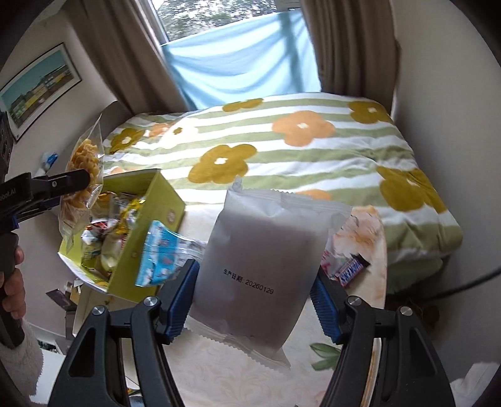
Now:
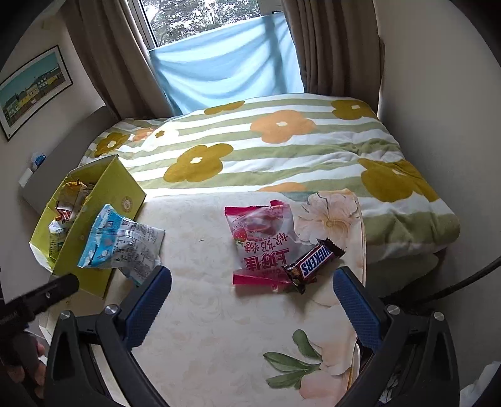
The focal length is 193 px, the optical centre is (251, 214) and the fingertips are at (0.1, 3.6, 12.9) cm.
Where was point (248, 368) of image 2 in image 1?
[298, 356]
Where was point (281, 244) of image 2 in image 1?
[325, 259]
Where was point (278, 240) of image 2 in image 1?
[322, 256]
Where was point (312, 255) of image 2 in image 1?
[348, 267]
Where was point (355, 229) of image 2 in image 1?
[379, 245]
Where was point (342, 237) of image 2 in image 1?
[368, 251]
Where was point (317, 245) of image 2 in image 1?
[351, 259]
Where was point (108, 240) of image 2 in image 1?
[166, 258]
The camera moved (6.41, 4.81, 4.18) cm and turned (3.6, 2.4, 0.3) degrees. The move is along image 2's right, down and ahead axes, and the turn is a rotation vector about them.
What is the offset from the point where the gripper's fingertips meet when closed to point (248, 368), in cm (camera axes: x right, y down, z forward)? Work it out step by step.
Match in image 1: (298, 356)
Lens distortion: too large to triangulate
Depth: about 16.6 cm
Right of the camera: about -0.3 cm
Down from the camera: about 17.4 cm
From the fingertips = (right, down, depth) - fingertips = (-0.3, 17.4, 16.6) - (0.1, 3.6, 12.9) = (-0.4, 13.8, 3.7) cm
Between the fingers? no
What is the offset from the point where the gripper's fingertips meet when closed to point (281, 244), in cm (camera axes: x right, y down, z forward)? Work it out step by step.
Match in image 1: (325, 259)
Lens distortion: too large to triangulate
Depth: about 23.0 cm
Right of the camera: about 3.7 cm
Down from the camera: about 3.7 cm
From the fingertips = (right, down, depth) - fingertips = (3.7, 3.7, 23.0) - (0.1, 3.6, 12.9) = (3.6, 0.1, 10.1) cm
Between the fingers? no
